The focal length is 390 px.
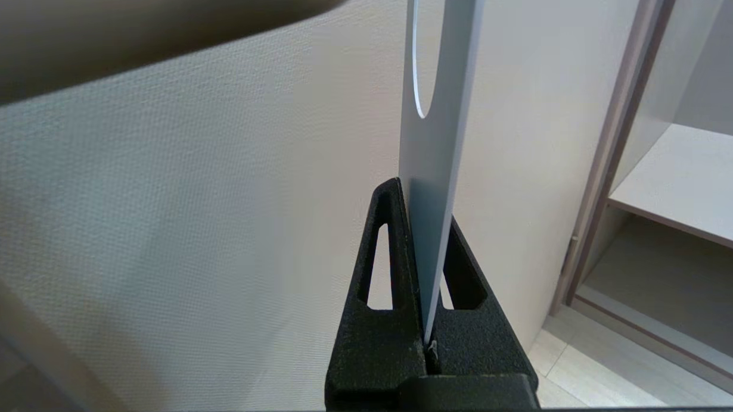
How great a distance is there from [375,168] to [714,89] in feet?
4.101

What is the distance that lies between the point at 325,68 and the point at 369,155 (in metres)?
0.072

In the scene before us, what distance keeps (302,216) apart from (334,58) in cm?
9.6

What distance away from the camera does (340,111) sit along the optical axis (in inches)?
9.34

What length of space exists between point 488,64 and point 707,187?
2.923 feet

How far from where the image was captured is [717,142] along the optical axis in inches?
40.80

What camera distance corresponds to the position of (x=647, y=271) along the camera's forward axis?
110.7 centimetres

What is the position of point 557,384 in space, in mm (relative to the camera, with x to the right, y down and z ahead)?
(482, 452, 968)

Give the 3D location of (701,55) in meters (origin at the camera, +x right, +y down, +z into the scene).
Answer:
(0.903, -0.406, 1.034)

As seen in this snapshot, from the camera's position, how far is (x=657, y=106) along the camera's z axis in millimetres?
894

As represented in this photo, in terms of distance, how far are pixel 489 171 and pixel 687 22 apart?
708 millimetres

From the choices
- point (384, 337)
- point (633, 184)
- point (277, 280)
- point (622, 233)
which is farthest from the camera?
point (622, 233)

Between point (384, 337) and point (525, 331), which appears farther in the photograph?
point (525, 331)

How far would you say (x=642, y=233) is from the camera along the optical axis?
120.5 cm

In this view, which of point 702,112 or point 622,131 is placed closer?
point 622,131

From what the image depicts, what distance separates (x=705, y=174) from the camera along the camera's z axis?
37.02 inches

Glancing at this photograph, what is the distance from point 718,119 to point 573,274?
60.6cm

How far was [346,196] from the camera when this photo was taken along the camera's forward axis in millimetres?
268

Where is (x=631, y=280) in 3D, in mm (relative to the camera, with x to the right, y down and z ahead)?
(759, 212, 1095)

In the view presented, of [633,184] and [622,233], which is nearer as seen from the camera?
[633,184]

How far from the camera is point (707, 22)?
92.9cm

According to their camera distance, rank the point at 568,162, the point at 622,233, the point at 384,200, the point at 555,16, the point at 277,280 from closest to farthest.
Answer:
the point at 384,200, the point at 277,280, the point at 555,16, the point at 568,162, the point at 622,233

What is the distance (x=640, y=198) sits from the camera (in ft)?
2.920
